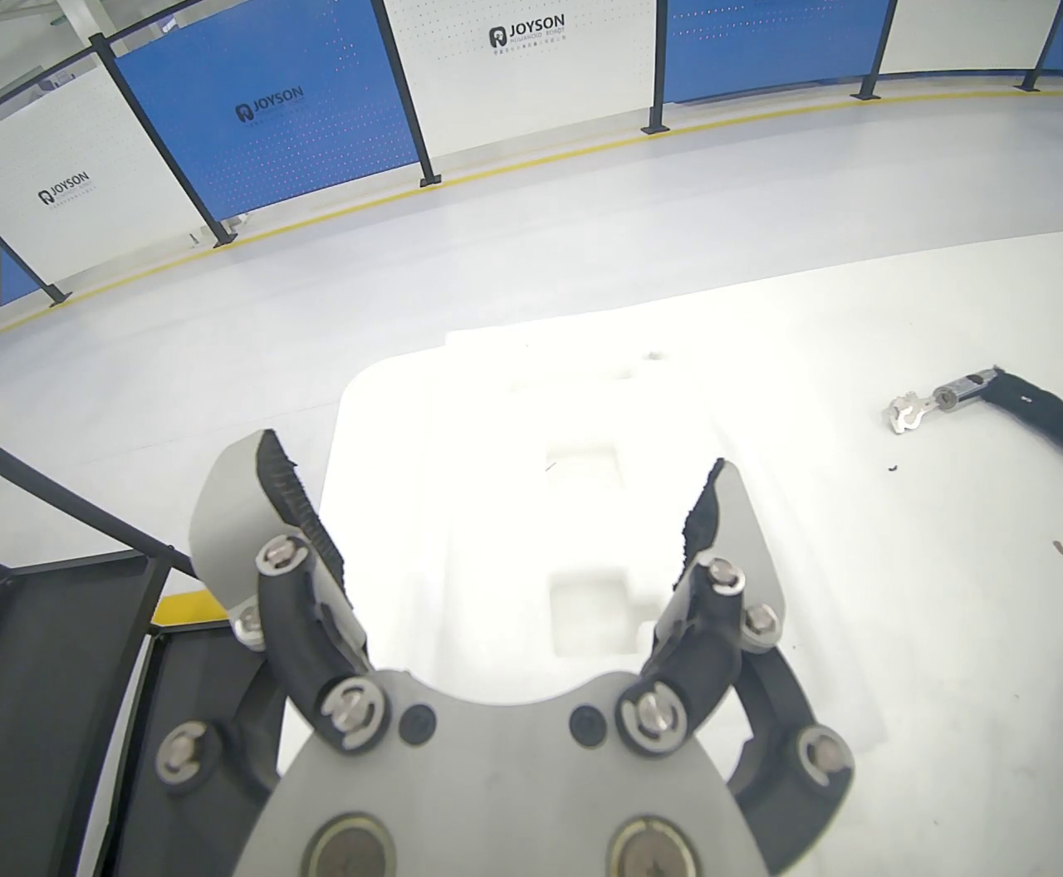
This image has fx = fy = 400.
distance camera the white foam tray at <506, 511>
23.4 centimetres
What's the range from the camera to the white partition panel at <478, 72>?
206.5 centimetres
